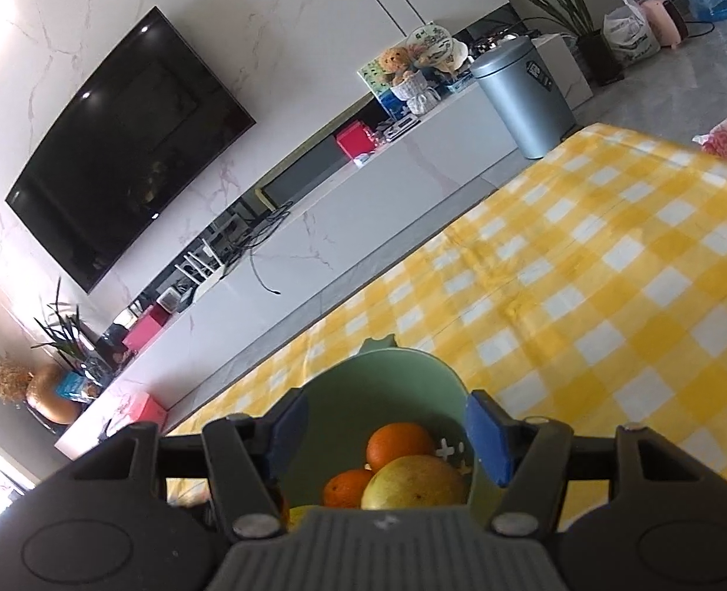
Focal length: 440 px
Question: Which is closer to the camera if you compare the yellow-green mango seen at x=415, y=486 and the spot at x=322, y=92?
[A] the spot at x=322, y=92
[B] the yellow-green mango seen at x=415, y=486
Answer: B

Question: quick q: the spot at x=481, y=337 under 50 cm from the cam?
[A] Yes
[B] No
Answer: A

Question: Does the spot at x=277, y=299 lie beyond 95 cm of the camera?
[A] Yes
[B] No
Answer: A

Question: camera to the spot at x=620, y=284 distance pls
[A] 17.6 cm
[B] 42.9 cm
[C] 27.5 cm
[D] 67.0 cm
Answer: C

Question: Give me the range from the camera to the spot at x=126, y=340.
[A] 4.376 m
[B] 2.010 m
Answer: B

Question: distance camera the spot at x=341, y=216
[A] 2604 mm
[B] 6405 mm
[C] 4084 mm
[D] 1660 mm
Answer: D

